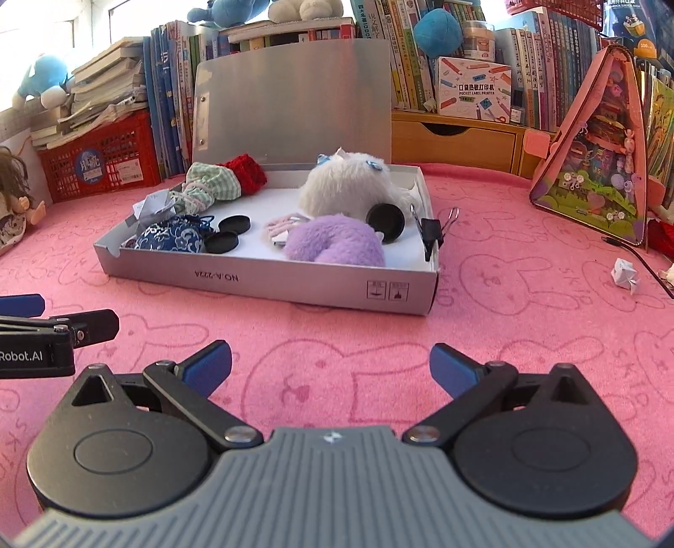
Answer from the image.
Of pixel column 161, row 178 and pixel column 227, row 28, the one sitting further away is pixel column 161, row 178.
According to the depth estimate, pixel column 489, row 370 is 8 cm from the camera.
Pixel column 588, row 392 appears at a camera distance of 6 cm.
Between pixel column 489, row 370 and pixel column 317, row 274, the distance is 13 cm.
